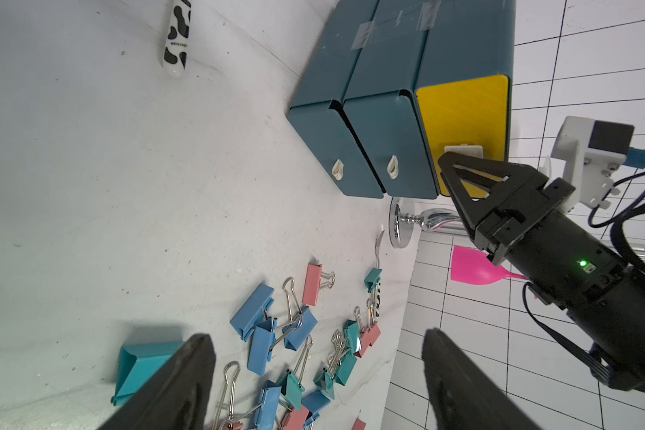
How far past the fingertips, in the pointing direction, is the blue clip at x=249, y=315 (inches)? ~5.3 in
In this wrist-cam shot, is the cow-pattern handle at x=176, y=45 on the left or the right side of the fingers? left
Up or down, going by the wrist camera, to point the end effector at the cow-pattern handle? up
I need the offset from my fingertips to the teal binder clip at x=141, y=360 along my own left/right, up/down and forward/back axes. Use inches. left 4.6 in, down 3.9 in and forward 2.2 in
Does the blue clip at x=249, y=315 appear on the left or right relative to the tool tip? left
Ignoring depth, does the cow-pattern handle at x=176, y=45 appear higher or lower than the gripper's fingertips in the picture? higher
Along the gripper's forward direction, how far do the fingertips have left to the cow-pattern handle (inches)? ~6.7 in
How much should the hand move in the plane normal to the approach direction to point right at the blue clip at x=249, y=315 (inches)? left 2.5 in and down 5.9 in
